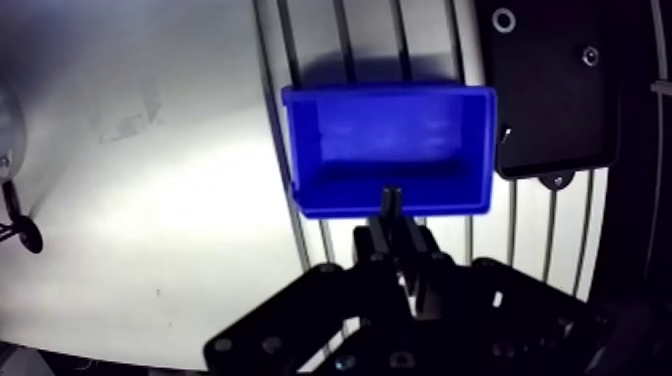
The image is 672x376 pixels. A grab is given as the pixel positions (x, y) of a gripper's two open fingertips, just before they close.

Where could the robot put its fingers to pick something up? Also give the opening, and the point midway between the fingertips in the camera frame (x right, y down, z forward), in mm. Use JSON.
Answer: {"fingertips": [[584, 35], [584, 74]], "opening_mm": 40, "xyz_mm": [258, -134, 293]}

